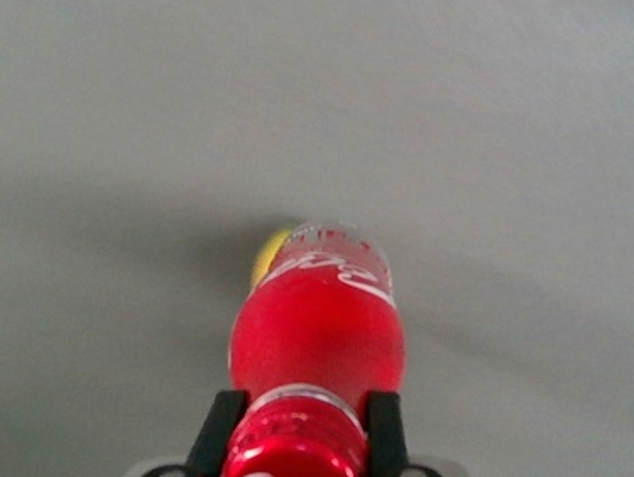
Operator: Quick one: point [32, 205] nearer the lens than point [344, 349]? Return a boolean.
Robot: false
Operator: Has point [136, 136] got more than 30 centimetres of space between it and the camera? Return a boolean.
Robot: true
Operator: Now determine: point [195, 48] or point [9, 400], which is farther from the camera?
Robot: point [9, 400]
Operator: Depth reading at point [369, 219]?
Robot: 38.3 centimetres
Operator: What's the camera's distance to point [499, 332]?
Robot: 38.6 centimetres
